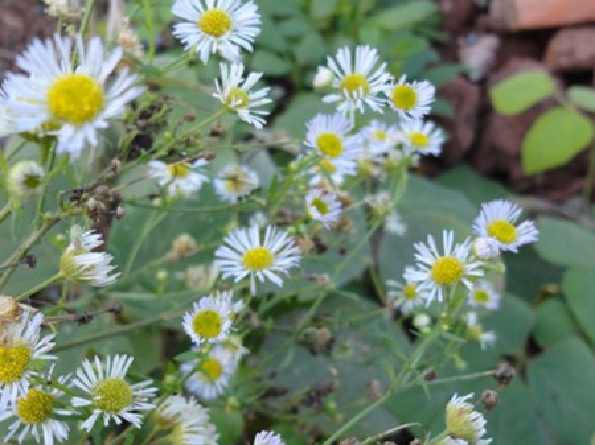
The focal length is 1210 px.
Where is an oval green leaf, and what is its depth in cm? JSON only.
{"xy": [555, 139], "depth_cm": 30.7}
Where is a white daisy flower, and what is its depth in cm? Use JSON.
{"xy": [65, 93], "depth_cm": 15.7}
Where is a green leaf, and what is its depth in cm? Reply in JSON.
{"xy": [573, 394], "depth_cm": 25.9}
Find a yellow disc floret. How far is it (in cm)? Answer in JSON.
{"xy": [76, 98], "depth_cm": 15.6}
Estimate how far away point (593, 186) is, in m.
0.328
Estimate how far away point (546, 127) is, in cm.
30.8
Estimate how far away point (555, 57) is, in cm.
33.9
